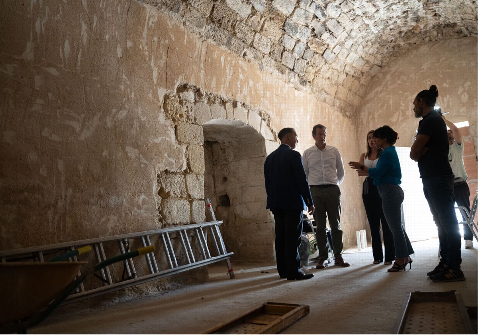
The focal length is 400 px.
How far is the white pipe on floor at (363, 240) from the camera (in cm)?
679.3
